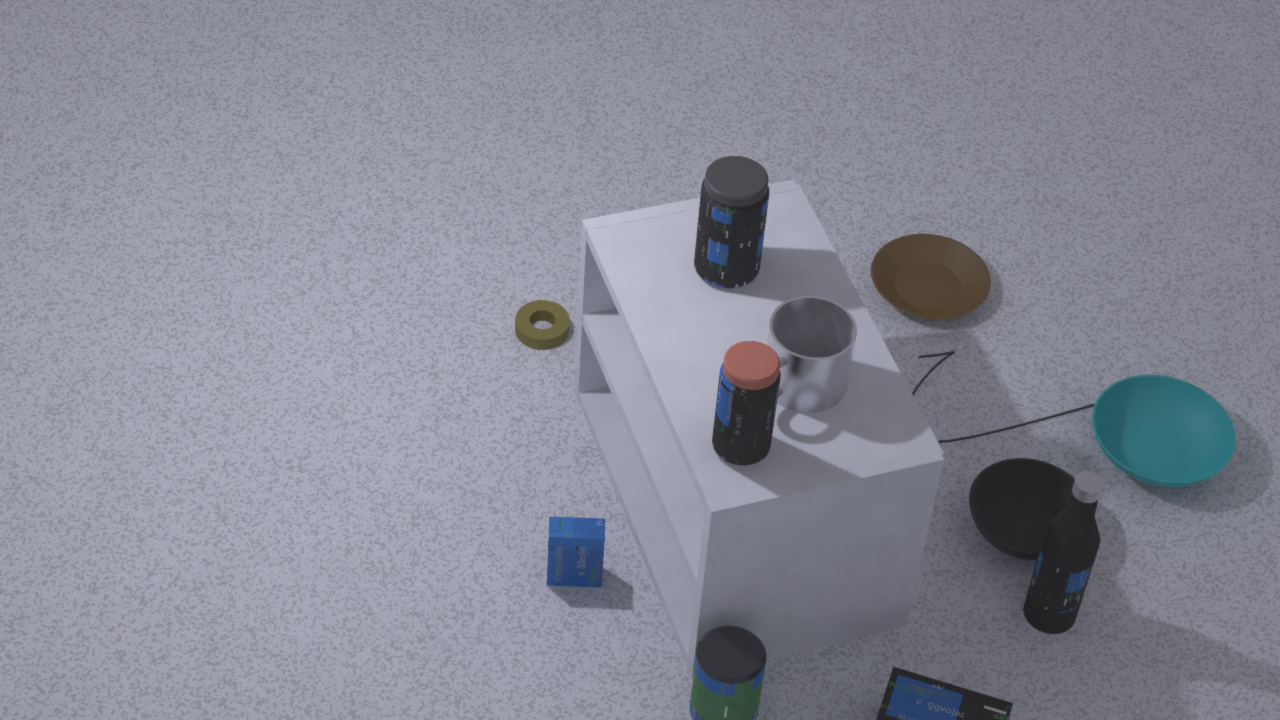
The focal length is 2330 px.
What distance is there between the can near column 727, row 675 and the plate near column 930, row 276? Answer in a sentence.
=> The distance is about 0.76 m.
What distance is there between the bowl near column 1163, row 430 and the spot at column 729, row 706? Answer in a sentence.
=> The distance is about 0.71 m.
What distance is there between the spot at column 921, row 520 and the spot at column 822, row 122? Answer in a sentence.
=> The distance is about 0.87 m.
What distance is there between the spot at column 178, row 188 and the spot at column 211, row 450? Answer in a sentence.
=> The distance is about 0.45 m.
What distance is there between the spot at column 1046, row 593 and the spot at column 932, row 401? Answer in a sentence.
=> The distance is about 0.35 m.
